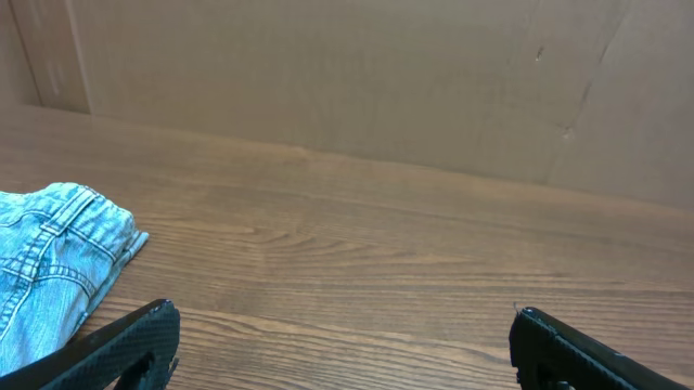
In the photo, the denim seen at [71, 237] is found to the left of the gripper.
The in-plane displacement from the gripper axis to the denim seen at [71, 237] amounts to 0.21 metres to the left and 0.07 metres down.
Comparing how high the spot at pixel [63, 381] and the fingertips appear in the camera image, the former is lower.
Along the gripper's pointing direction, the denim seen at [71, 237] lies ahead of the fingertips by 0.15 metres.
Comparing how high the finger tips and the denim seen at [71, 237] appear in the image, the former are lower.
